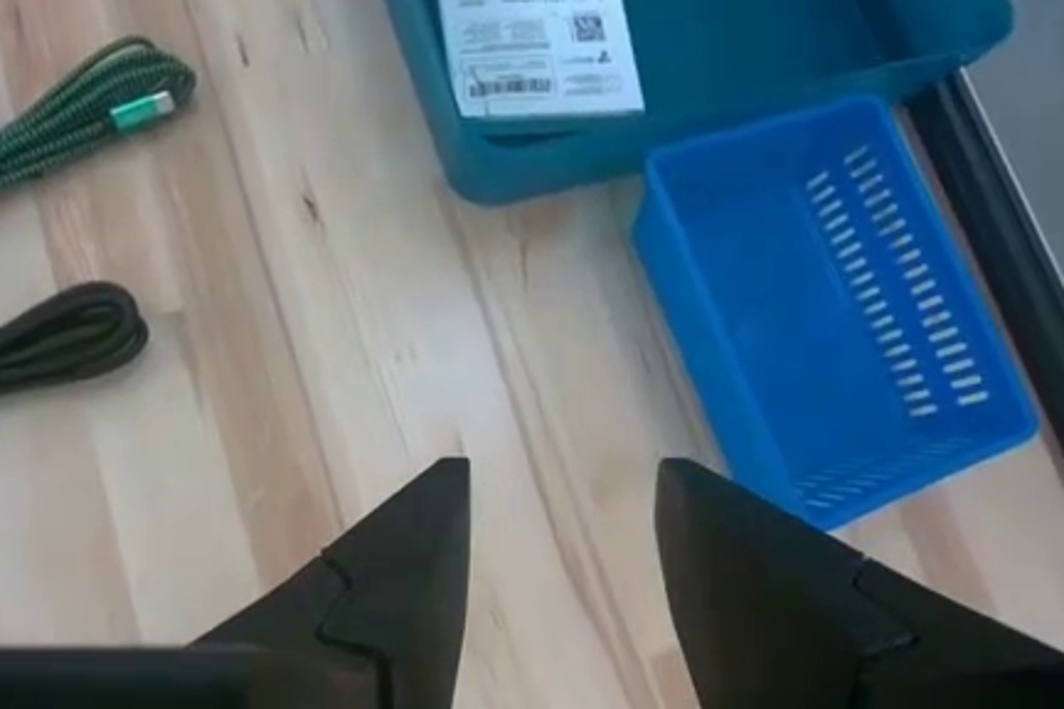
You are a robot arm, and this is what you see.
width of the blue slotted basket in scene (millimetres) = 119
